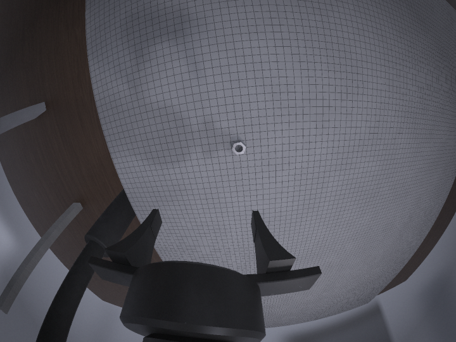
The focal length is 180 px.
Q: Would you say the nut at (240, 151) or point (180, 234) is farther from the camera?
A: My answer is point (180, 234).
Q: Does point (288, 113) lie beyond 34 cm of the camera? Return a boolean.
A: False
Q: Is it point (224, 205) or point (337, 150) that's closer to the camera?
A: Point (337, 150) is nearer the lens.
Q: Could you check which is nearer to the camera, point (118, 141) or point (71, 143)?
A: Point (118, 141), I think.
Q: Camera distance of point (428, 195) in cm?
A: Estimated at 25.6 cm.
